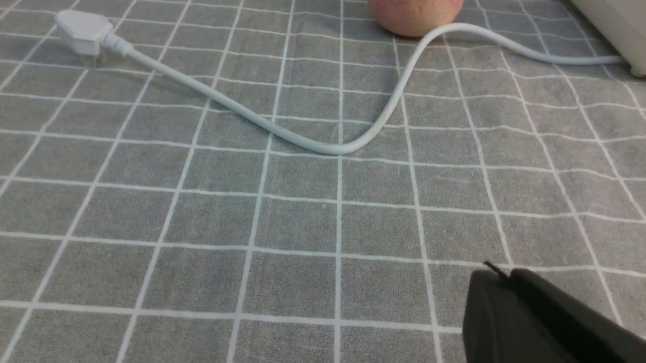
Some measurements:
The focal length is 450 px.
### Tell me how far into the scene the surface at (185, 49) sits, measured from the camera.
34.9 centimetres

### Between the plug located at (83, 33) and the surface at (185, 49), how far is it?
6.9 centimetres

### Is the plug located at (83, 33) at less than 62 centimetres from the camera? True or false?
true

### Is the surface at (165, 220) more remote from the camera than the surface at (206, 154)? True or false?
false

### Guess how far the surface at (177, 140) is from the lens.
27.7 centimetres

